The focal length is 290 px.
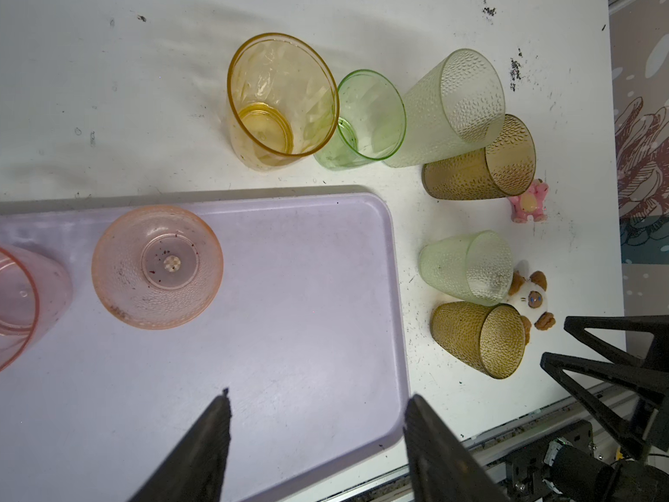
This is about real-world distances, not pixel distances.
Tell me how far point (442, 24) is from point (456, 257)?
30.4 cm

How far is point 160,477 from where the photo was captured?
0.063 m

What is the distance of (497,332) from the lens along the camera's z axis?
0.317m

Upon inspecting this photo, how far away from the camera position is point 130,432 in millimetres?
235

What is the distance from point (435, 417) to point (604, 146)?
707 mm

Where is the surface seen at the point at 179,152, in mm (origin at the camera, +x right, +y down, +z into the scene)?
(-141, -84, 253)

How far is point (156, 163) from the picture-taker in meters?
0.244

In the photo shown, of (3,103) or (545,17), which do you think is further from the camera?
(545,17)

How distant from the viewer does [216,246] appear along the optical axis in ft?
0.626

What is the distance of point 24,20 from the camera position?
0.204 metres

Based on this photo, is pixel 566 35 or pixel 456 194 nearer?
pixel 456 194

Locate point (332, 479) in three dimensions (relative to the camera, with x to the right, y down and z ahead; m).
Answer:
(-0.003, 0.229, 0.320)

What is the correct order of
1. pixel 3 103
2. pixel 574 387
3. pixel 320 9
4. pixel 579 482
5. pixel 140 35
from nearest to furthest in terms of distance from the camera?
pixel 3 103, pixel 140 35, pixel 574 387, pixel 320 9, pixel 579 482

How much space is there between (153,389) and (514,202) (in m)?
0.498

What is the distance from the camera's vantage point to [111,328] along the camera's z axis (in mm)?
229

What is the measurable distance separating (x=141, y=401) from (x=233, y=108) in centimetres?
23.3

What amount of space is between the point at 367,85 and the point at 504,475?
1.660 feet

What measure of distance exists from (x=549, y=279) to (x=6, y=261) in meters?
0.650

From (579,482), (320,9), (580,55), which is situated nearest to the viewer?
(320,9)

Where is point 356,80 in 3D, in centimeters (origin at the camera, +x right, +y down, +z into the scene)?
(1.8, -13.9, 25.2)

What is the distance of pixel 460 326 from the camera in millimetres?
327

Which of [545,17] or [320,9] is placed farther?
[545,17]

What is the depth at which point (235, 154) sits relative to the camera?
27.4 cm
